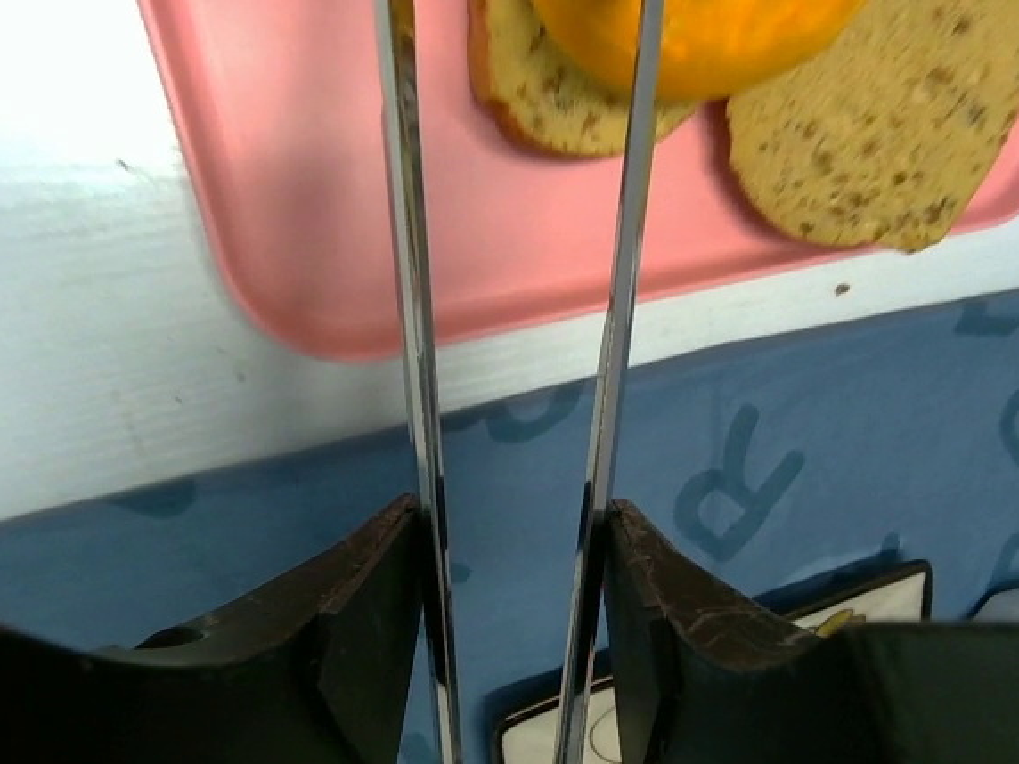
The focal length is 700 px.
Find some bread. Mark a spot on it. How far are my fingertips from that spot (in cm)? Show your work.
Where the fingertips would meet: pixel (513, 513), depth ≈ 14.9 cm
Bread: pixel (870, 143), depth ≈ 20.4 cm
Ahead = object depth − fingertip depth = 20.4 − 14.9 = 5.5 cm
Right of the fingertips ≈ 10.3 cm
Down from the fingertips ≈ -10.2 cm
Total distance = √(ahead² + right² + down²) = √(5.5² + 10.3² + (-10.2)²) = 15.5 cm
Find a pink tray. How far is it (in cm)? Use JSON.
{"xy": [269, 79], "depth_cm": 17.5}
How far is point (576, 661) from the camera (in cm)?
14.5
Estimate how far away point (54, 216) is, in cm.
17.0
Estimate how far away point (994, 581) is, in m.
0.363
